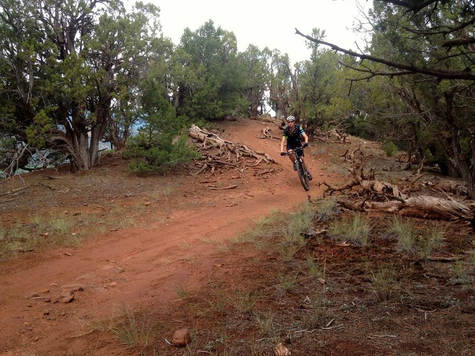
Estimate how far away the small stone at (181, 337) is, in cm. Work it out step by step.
Endpoints: (172, 337), (191, 337)
Real size ≈ 15.3 cm
Apparent size = 191 - 172 = 19 px
Focal length ≈ 340 px
Distance = focal length * real size / apparent size = 340 * 15.3 / 19 = 273.8 cm
